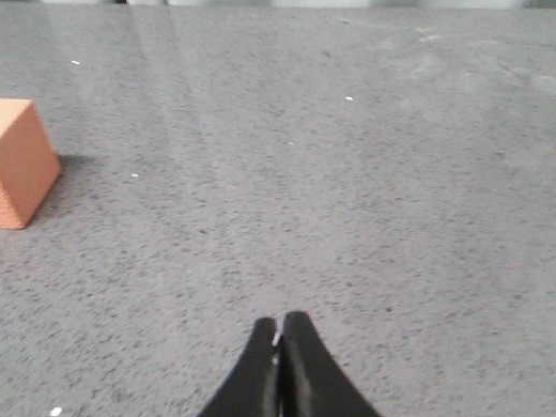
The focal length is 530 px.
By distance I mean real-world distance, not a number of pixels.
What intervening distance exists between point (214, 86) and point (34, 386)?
298 millimetres

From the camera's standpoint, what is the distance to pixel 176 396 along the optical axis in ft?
0.843

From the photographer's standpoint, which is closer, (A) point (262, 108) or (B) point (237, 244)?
(B) point (237, 244)

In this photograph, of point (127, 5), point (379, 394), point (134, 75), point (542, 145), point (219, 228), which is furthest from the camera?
point (127, 5)

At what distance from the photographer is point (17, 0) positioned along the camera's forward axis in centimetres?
63.8

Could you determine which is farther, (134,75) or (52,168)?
(134,75)

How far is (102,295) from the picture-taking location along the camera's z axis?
303mm

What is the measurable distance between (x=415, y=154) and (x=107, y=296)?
0.241m

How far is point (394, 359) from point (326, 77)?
29.3cm

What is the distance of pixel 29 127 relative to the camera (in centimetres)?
34.2

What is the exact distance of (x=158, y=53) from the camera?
1.709 feet

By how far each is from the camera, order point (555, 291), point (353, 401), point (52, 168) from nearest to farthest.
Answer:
point (353, 401), point (555, 291), point (52, 168)

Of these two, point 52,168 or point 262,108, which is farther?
point 262,108

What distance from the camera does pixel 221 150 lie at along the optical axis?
0.404 meters

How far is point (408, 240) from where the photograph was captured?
33.2 centimetres

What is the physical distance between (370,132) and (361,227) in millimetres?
109

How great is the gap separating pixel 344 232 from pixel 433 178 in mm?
87

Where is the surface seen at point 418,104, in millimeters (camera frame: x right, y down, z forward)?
(120, -89, 450)

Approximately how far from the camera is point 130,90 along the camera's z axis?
0.471m

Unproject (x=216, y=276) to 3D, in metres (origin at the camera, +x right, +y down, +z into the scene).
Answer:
(-0.036, 0.040, 0.312)

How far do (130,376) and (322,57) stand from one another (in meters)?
0.358

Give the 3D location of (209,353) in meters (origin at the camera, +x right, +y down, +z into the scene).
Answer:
(-0.036, 0.075, 0.274)

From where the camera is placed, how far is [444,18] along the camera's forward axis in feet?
1.877
